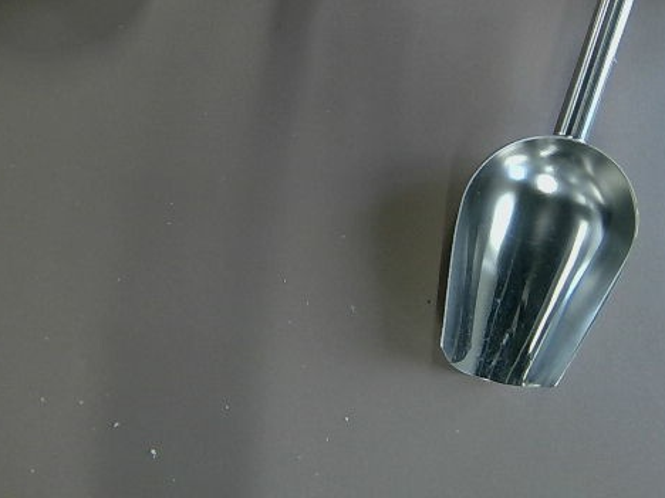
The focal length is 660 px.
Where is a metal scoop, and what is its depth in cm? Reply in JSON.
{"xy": [547, 214], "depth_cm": 37.8}
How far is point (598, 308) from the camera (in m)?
0.369
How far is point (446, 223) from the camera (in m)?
0.399
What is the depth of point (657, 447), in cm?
38.4
